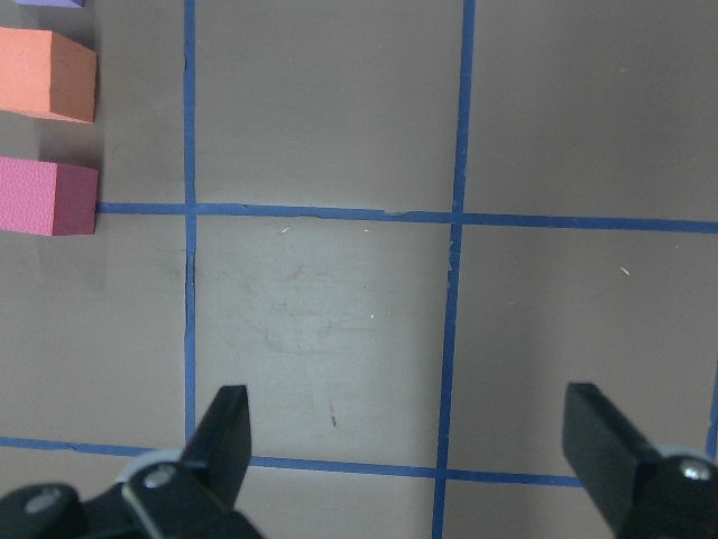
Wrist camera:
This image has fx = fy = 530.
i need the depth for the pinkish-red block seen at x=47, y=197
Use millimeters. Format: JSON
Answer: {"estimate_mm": 421}
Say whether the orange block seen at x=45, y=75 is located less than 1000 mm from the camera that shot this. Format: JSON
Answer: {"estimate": true}
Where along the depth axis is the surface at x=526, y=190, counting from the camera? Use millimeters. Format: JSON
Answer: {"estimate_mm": 453}
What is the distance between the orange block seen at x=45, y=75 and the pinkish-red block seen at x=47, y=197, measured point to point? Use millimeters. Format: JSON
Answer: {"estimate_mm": 95}
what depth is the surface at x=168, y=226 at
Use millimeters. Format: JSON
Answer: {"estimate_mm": 478}
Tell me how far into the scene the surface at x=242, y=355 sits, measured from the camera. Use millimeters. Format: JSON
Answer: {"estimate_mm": 488}
